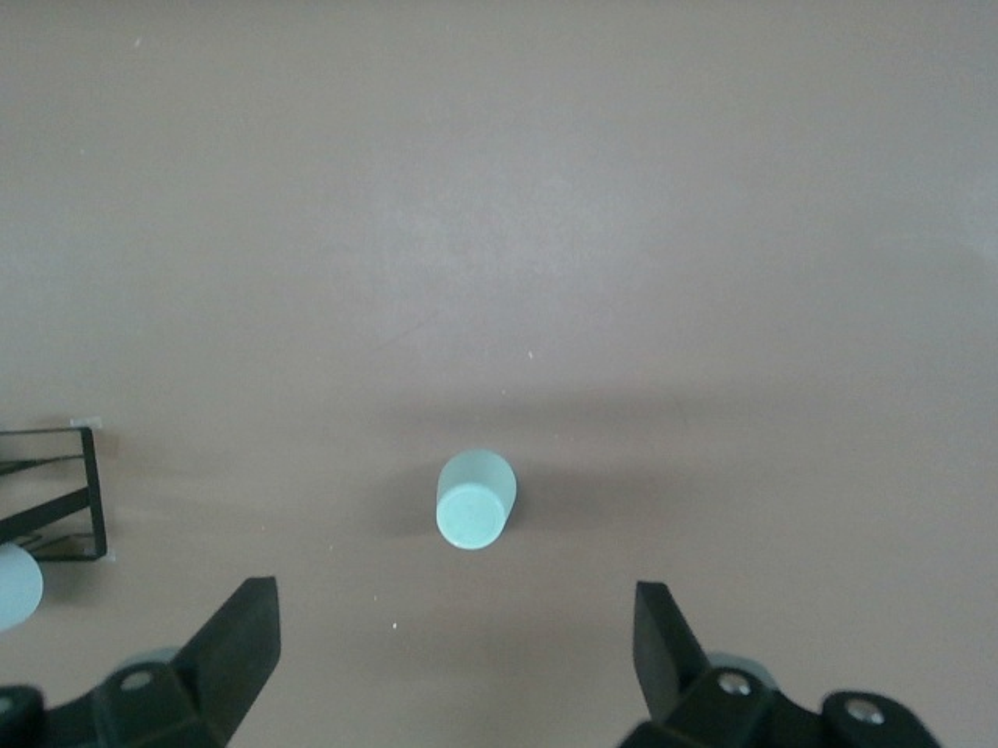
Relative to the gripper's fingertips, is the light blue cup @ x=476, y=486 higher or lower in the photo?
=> Higher.
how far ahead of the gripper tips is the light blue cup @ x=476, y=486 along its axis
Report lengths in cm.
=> 32.6 cm.
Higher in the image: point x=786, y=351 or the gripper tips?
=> Point x=786, y=351.
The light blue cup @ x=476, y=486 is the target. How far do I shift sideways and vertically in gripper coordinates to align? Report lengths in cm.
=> 0.8 cm left, 6.9 cm down.
